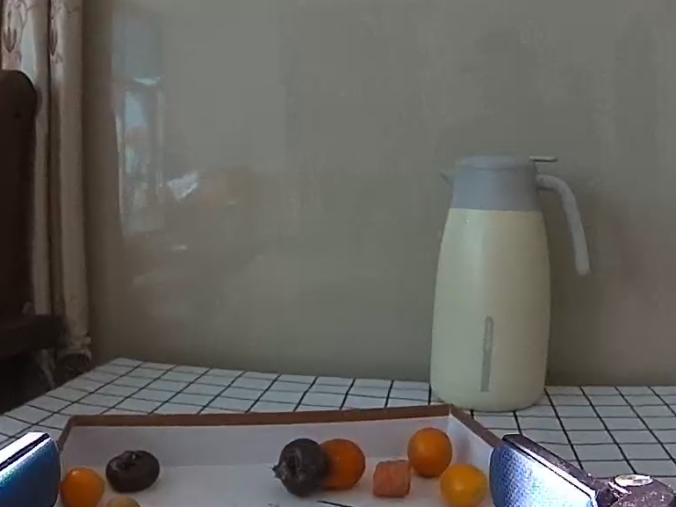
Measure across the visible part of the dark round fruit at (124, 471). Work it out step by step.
True size ≈ 4.1 cm
Endpoints: (105, 471), (159, 471)
Size in pixels = 159 - 105 = 54 px
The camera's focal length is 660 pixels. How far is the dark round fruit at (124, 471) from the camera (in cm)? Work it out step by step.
Distance from the camera = focal length · true size / size in pixels = 660 · 4.1 / 54 = 50.1 cm
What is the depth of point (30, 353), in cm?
85.7
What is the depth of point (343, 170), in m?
0.828
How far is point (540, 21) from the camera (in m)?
0.742
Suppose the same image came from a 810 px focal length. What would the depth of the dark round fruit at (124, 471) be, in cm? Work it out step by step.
Distance from the camera = focal length · true size / size in pixels = 810 · 4.1 / 54 = 61.5 cm
